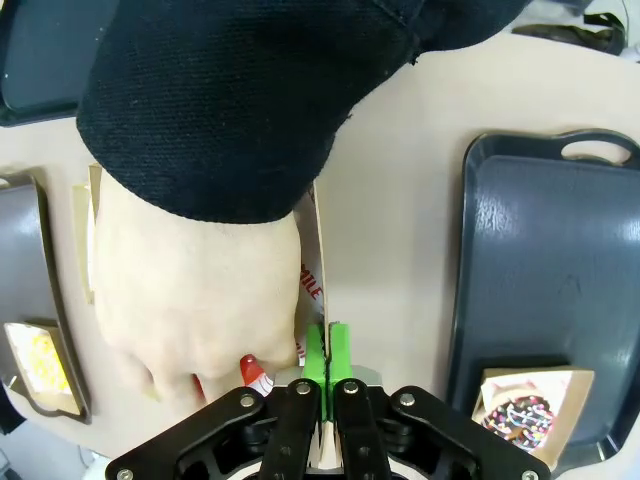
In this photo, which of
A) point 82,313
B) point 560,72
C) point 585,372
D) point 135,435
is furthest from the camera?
point 135,435

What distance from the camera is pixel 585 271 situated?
296 millimetres

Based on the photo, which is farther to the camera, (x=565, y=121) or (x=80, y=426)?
(x=80, y=426)

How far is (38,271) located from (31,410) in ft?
1.197

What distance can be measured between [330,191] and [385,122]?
79 millimetres

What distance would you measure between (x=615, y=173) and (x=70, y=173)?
0.608 metres

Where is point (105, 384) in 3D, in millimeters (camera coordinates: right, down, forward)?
(-313, 197, 436)

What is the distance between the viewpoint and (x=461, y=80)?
283 mm

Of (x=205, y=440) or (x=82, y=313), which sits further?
(x=82, y=313)

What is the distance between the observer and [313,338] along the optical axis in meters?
0.146

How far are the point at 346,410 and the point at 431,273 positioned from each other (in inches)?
9.84

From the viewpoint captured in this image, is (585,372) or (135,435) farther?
(135,435)

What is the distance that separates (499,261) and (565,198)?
91 millimetres

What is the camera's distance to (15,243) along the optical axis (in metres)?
0.406

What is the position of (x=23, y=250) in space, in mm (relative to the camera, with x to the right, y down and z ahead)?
(-437, 3, 404)

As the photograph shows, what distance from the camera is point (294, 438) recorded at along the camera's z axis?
0.085 metres

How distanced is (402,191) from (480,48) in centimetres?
15.5

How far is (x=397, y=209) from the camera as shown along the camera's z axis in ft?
1.046

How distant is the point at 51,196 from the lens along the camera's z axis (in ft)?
1.240

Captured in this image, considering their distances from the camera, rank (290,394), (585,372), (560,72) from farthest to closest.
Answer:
(585,372) > (560,72) > (290,394)

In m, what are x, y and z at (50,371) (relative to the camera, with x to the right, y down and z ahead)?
(-0.401, 0.182, 0.408)

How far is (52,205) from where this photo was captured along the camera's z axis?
0.381 m

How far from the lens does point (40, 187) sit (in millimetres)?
368
